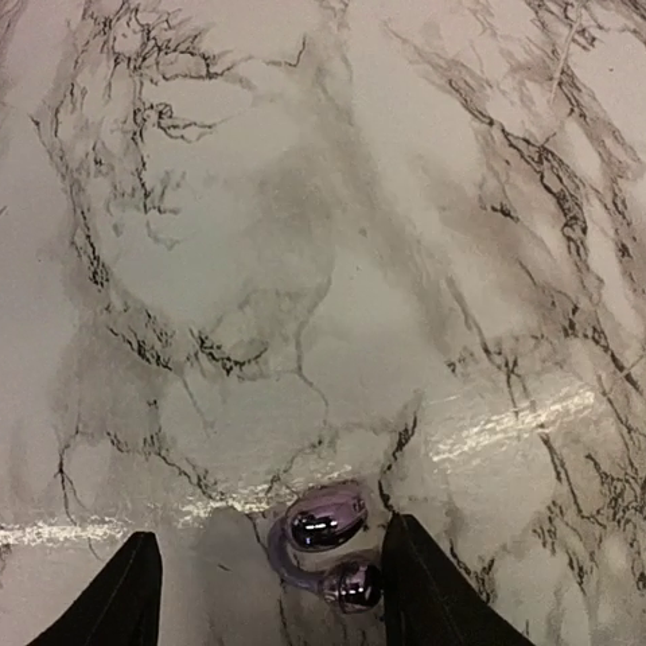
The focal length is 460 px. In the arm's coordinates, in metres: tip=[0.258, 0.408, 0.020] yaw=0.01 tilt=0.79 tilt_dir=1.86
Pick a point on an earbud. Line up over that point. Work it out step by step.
Earbud: pixel (322, 521)
Going straight down, the gripper lands at: (275, 546)
Error right in the image: about 0.012 m
Error up in the image: about 0.008 m
Image right, in the arm's axes = (cos(yaw), sin(yaw)) = (cos(0.01), sin(0.01)) = (1.000, 0.010)
Image up, in the arm's axes = (-sin(yaw), cos(yaw)) = (-0.010, 1.000)
Move = error right * image right + error up * image up = 0.012 * (1.000, 0.010) + 0.008 * (-0.010, 1.000) = (0.012, 0.008) m
Goal = tip + move = (0.258, 0.408) + (0.012, 0.008) = (0.270, 0.416) m
Length of the move = sqrt(0.012^2 + 0.008^2) = 0.014 m
Lined up to begin with (within 0.02 m)? 0.014 < 0.02, so yes
